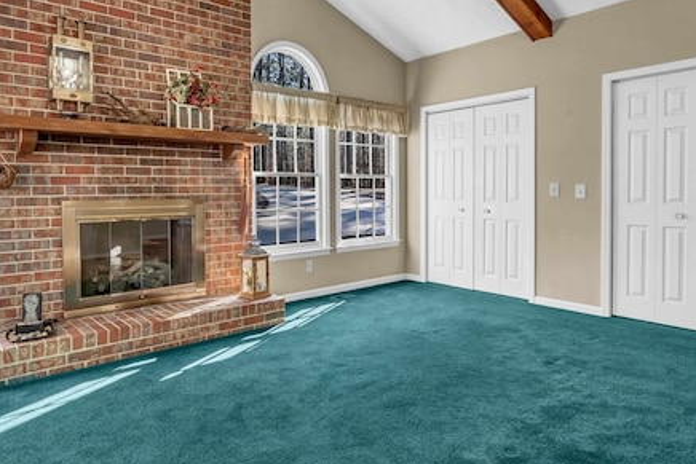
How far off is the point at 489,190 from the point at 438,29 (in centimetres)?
180

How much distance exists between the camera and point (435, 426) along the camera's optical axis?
267 cm

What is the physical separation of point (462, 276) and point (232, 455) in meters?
4.07

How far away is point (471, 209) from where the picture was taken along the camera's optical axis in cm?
580

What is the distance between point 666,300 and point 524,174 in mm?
1619

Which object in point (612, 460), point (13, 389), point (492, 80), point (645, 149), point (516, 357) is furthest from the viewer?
point (492, 80)

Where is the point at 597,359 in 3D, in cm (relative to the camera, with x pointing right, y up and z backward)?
(169, -86, -373)

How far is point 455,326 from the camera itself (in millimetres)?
4479

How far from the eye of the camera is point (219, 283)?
454 centimetres

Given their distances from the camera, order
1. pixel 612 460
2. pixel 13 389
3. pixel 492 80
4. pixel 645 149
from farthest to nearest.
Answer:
pixel 492 80
pixel 645 149
pixel 13 389
pixel 612 460

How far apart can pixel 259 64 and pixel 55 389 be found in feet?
10.9

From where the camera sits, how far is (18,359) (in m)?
3.07

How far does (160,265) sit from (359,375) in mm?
1936

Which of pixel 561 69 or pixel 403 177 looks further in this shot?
pixel 403 177

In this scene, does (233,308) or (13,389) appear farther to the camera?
(233,308)

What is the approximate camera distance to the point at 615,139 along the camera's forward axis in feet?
15.4

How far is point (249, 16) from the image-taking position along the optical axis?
4619 millimetres

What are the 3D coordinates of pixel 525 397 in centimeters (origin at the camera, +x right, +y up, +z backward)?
(99, -92, -306)

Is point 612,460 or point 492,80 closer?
point 612,460

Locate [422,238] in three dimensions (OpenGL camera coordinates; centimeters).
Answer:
(86, -6, -623)

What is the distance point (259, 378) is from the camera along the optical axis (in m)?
3.22

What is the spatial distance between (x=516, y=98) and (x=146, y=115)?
3599 millimetres

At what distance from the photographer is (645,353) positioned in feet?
12.7
